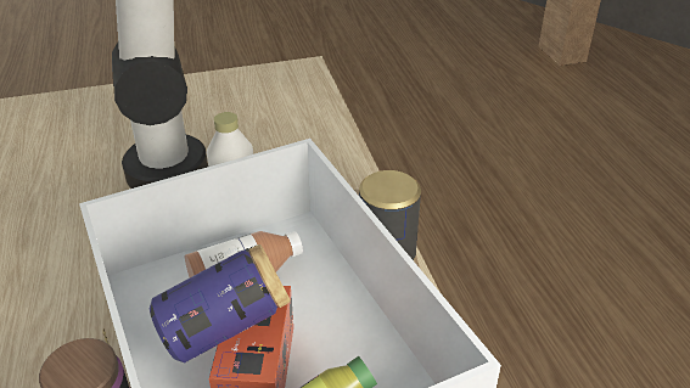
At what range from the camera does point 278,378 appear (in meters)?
0.667

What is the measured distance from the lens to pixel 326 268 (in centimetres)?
86.5

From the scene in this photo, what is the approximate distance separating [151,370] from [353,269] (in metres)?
0.272

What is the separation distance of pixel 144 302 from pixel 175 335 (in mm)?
185

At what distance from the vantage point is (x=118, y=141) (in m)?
1.101

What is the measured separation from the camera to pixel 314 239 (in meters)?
0.908

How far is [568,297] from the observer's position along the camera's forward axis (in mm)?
1745

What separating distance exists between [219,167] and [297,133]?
29.8 centimetres

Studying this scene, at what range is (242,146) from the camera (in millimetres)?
863

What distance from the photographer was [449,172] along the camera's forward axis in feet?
7.070

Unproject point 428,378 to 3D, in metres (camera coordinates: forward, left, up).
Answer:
(0.736, -0.088, -0.196)

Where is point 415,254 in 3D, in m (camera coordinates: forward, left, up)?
(0.878, -0.089, -0.077)

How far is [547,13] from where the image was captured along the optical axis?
8.893 ft

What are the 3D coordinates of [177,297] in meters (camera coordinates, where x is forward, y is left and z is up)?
(0.664, 0.166, -0.102)

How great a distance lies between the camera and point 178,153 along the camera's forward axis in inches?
38.75
